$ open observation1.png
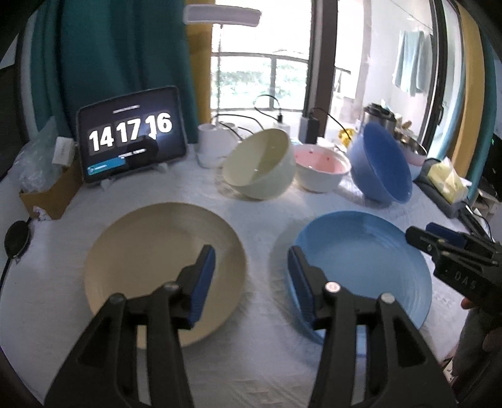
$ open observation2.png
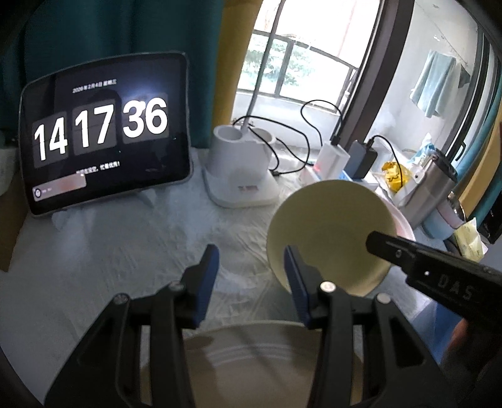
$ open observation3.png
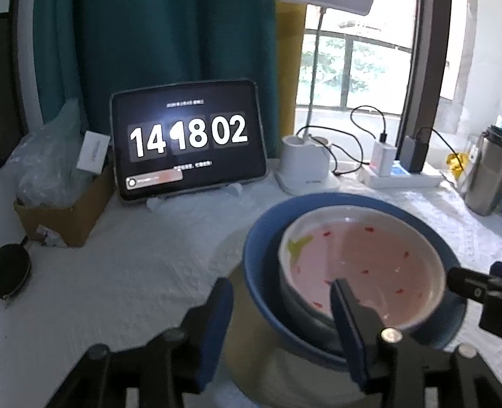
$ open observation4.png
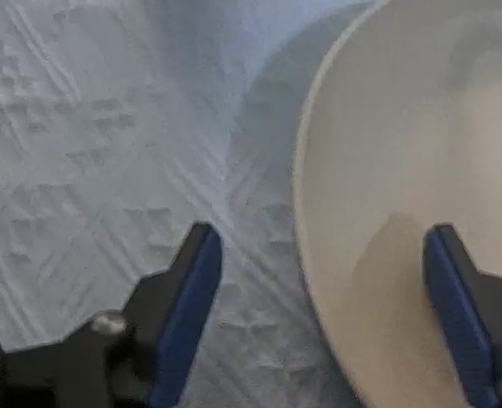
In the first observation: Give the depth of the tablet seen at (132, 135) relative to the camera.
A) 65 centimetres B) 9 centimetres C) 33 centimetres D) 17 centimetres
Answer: C)
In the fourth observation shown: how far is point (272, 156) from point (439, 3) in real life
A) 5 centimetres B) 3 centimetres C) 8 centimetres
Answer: C)
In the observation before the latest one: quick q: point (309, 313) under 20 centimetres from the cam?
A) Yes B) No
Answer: A)
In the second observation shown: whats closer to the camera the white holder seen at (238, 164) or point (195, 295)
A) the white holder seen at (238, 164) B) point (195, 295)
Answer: B)
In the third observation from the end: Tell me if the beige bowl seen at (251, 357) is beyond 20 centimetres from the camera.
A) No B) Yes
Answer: A)
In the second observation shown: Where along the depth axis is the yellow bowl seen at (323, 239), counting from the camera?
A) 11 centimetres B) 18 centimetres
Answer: B)
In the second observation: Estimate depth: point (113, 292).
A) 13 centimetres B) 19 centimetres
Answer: A)
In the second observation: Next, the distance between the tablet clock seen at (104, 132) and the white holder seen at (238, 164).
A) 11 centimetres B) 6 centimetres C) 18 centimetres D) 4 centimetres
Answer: C)
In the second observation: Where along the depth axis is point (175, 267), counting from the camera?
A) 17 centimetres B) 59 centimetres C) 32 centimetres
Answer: A)
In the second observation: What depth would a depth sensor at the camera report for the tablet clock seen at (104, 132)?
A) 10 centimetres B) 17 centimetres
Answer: B)
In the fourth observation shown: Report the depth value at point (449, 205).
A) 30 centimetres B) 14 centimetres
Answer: B)
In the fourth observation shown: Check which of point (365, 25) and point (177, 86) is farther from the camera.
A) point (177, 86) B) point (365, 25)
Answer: A)
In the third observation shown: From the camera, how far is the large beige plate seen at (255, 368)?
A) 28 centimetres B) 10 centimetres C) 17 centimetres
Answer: C)
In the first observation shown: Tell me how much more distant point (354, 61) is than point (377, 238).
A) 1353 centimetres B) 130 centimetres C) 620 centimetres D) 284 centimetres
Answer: B)
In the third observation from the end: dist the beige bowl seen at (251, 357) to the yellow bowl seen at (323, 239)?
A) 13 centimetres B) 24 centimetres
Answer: A)
